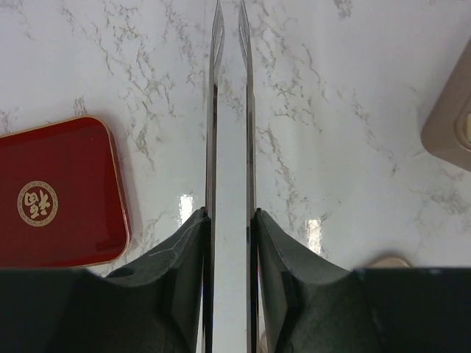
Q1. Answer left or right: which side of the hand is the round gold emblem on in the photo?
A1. left

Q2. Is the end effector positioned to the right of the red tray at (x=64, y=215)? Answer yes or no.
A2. yes

